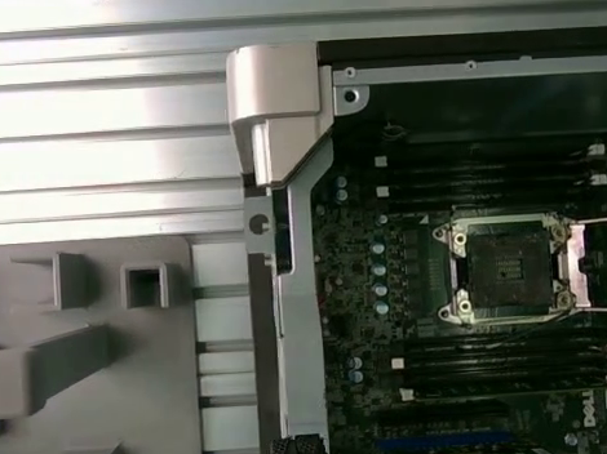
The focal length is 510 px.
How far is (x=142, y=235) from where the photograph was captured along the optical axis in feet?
1.20

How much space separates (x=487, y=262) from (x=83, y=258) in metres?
0.29

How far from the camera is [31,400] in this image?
0.22 meters

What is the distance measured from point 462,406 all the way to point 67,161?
0.33m

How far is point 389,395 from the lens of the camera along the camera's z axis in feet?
1.15

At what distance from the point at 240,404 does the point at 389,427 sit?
0.11 meters

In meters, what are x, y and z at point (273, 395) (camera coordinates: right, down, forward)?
(-0.021, 0.116, 0.346)

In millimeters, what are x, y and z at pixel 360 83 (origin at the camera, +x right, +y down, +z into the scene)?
(23, -58, 215)

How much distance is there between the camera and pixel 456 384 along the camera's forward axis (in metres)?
0.35

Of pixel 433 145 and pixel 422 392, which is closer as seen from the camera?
pixel 422 392

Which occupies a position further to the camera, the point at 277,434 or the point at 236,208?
the point at 236,208

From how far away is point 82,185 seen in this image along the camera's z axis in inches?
14.49

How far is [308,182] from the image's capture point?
223 mm

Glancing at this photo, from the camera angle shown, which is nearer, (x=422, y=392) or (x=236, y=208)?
(x=422, y=392)

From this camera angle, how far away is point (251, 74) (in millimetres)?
211

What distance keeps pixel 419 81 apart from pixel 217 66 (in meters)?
0.21

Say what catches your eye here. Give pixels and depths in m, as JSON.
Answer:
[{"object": "holder", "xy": [165, 372], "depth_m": 0.355}, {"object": "socket", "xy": [506, 268], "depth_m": 0.364}]

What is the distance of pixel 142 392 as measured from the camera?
352 millimetres
